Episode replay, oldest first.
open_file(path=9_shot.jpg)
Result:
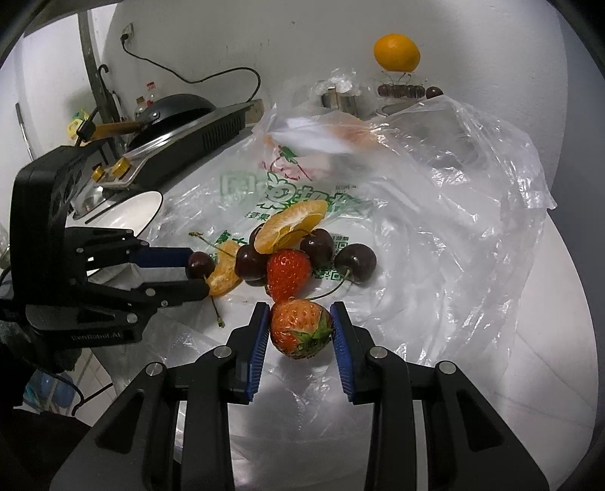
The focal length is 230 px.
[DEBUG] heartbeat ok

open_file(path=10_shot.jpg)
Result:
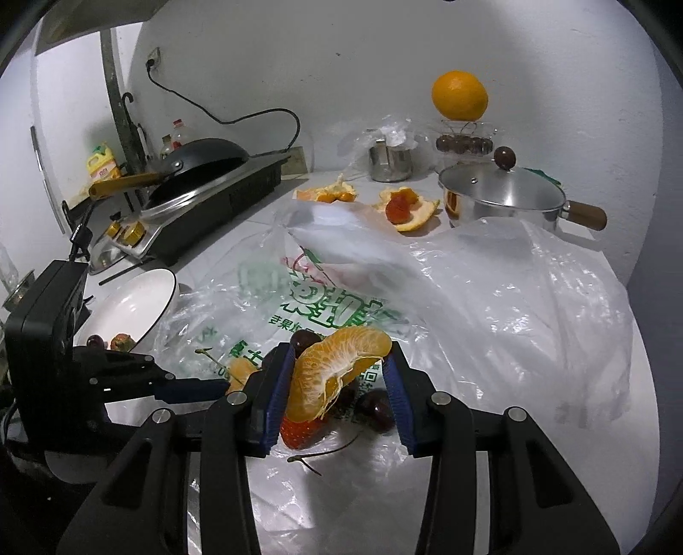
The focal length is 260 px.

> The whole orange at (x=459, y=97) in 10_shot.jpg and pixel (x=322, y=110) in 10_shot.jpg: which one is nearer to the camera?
the whole orange at (x=459, y=97) in 10_shot.jpg
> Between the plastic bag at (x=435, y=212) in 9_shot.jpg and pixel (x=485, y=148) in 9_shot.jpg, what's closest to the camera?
pixel (x=485, y=148) in 9_shot.jpg
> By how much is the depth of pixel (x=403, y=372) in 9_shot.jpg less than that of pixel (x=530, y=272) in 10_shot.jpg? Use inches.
0.9 in
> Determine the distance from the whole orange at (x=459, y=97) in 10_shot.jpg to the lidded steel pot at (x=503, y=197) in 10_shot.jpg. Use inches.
7.5 in
